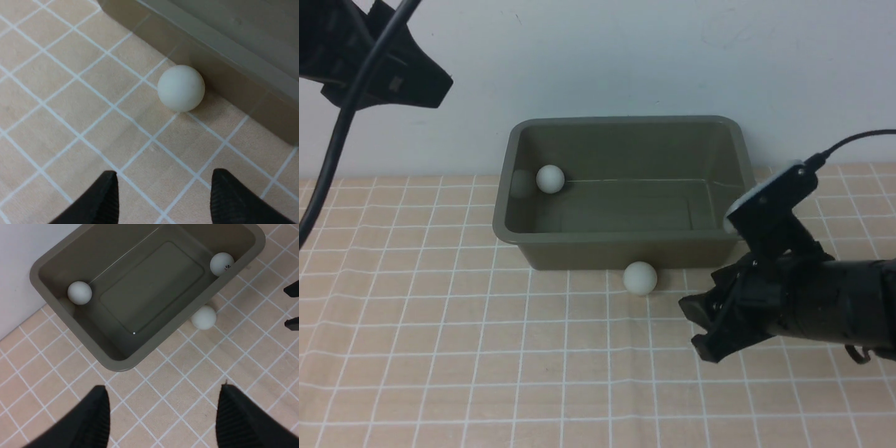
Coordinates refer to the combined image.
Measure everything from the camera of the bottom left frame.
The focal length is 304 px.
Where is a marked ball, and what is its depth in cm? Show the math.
Position in the image: (222, 264)
Endpoints: (211, 271), (229, 254)
Apparent size = √((229 − 211)² + (271 − 254)²) = 25 px
True size ≈ 3.8 cm
Depth = focal length × true size / apparent size = 304 × 3.8 / 25 = 46.2 cm
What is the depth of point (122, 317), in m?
0.507
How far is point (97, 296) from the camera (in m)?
0.526
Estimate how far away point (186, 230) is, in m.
0.561
